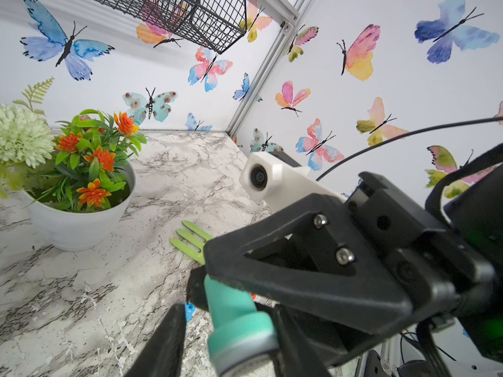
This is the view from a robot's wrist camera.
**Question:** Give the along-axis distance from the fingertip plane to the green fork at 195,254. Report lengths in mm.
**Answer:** Approximately 253 mm.

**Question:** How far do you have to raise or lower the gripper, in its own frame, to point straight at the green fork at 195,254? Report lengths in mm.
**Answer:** It's 199 mm down.

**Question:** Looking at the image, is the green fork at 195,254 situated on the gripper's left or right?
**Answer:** Left, I think.

